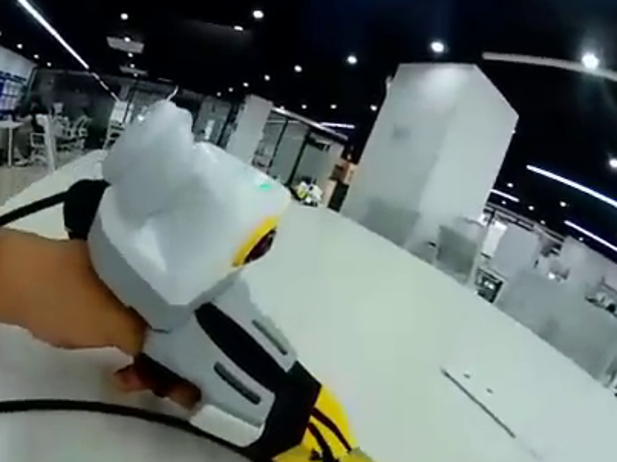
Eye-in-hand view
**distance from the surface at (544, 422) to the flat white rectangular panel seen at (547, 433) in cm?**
approx. 2.4cm

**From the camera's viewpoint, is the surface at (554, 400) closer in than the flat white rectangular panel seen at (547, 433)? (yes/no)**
no

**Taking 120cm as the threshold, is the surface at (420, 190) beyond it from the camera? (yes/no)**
yes

